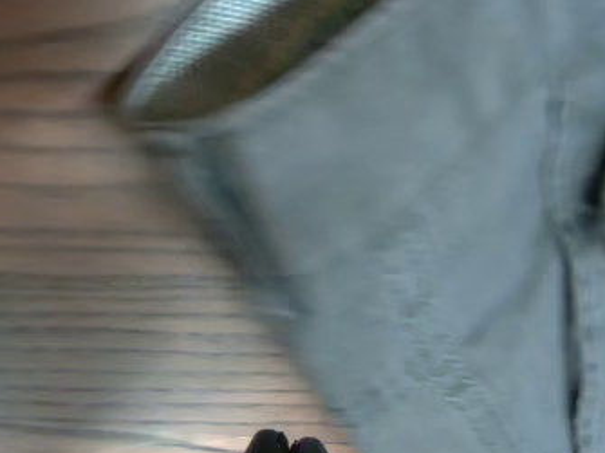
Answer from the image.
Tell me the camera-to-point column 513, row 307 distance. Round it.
17 centimetres

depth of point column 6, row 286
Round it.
13 centimetres

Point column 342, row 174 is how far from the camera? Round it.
14 centimetres

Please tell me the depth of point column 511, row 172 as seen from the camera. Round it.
16 centimetres

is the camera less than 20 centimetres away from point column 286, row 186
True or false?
true

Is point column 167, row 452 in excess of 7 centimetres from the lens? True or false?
true

